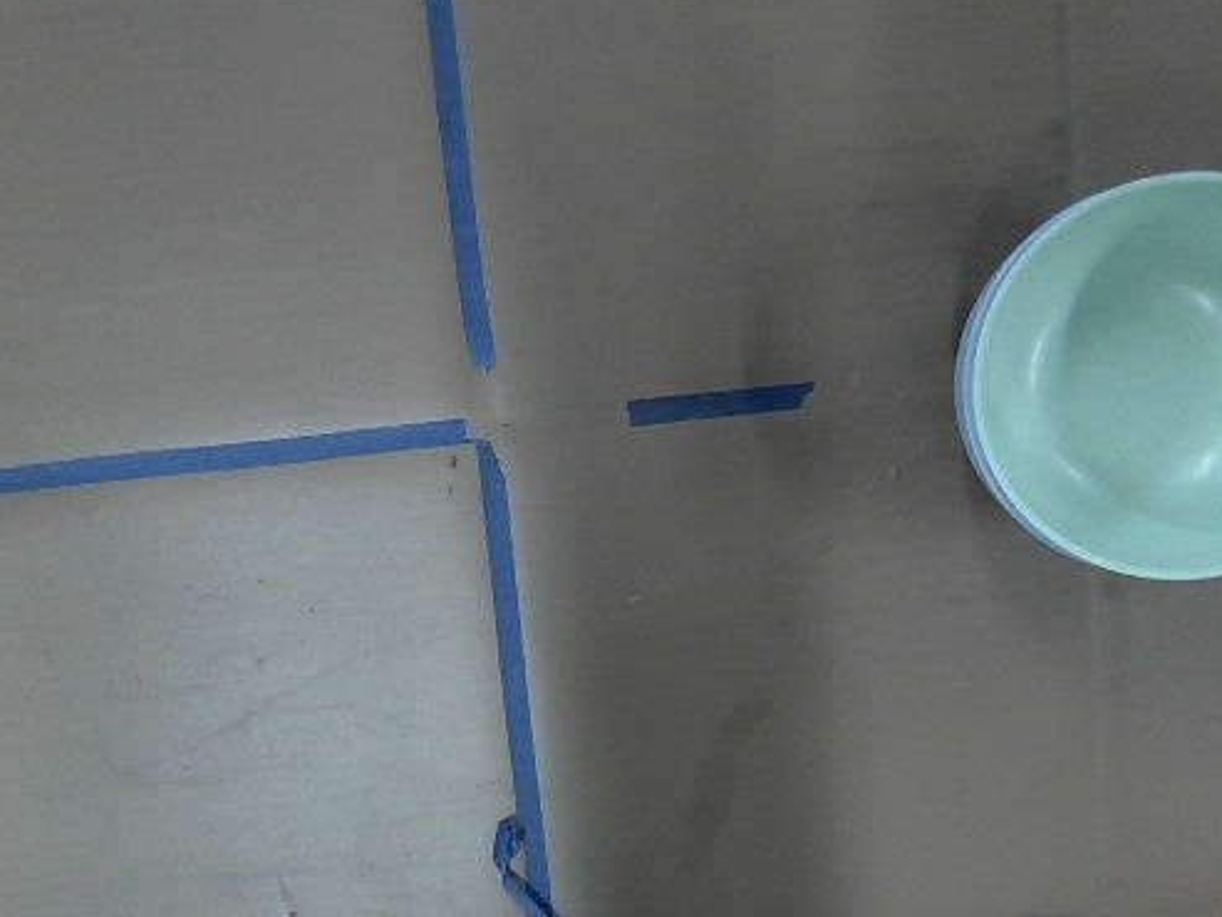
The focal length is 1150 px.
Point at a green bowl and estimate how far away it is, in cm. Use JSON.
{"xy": [1186, 372], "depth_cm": 44.1}
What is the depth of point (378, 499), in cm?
45.5
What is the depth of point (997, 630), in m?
0.468
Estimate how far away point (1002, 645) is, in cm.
46.9
